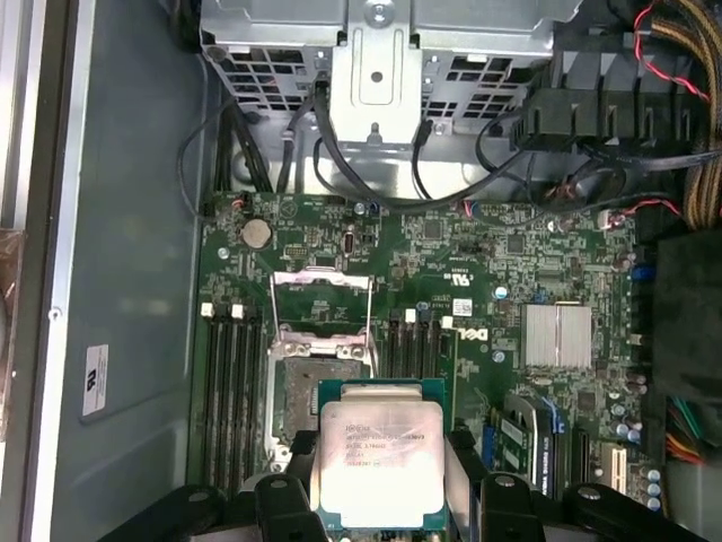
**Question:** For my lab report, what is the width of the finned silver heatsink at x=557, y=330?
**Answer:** Somewhere near 4.5 centimeters.

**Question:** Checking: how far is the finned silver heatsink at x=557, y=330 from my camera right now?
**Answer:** The camera is 29.9 centimeters from the finned silver heatsink at x=557, y=330.

